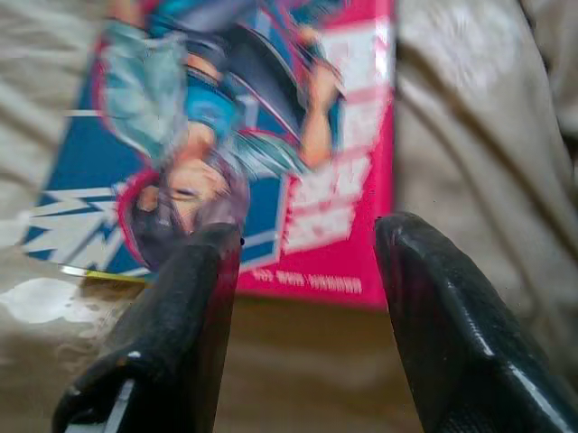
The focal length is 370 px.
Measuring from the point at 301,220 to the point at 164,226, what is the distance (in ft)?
0.199

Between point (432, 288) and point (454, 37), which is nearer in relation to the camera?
point (432, 288)

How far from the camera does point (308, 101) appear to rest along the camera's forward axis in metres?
0.171

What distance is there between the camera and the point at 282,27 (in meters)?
0.183

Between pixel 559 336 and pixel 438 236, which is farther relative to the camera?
pixel 559 336

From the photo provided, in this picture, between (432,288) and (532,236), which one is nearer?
(432,288)

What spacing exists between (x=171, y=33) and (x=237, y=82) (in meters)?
0.048

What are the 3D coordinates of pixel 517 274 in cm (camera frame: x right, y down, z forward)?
(10.1, 2.7, 15.5)

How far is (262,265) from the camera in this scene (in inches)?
6.04

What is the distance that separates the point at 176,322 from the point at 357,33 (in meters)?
0.171

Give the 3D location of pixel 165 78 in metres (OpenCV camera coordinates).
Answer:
(-0.060, -0.068, 0.180)

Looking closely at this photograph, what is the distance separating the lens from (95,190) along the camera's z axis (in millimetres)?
168

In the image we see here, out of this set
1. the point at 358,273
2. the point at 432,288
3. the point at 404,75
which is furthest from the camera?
the point at 404,75

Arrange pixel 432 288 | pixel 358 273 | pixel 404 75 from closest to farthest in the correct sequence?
pixel 432 288 → pixel 358 273 → pixel 404 75

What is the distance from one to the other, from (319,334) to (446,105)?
0.399 feet

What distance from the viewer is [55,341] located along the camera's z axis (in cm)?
15.8

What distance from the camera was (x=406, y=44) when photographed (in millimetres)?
180

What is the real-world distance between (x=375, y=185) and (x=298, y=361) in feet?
0.273

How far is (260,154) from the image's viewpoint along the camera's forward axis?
0.166 m

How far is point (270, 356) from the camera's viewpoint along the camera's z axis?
0.153m

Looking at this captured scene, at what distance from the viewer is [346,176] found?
0.161 meters

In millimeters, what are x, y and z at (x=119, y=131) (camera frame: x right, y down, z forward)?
(-81, -40, 175)

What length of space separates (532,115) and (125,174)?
0.191 metres
